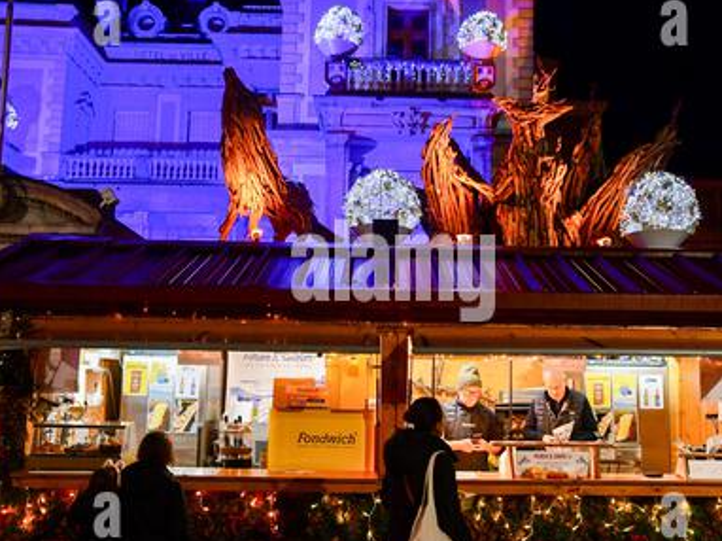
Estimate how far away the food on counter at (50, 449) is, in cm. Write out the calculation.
Edge pixels: (31, 450), (64, 449)
Real size ≈ 39.7 cm
Apparent size = √((64 − 31)² + (450 − 449)²) = 33 px
Focal length ≈ 820 px
Distance = focal length × real size ÷ apparent size = 820 × 39.7 ÷ 33 = 986.5 cm
